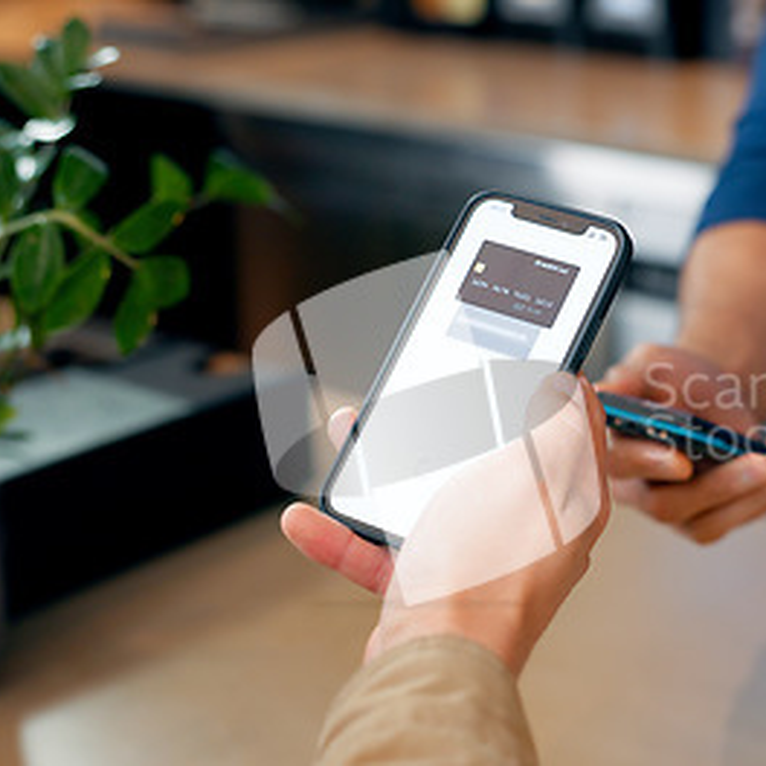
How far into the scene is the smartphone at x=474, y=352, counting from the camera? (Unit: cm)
Depth: 89.7 cm.
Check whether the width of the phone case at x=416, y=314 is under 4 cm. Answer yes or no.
no
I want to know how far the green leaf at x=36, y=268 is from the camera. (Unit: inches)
About 39.0 in from the camera.
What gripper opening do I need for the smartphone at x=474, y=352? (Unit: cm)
6.0 cm wide.
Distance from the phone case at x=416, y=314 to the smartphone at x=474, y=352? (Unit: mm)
I get 35 mm.
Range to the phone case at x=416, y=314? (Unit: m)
0.915 m or so.
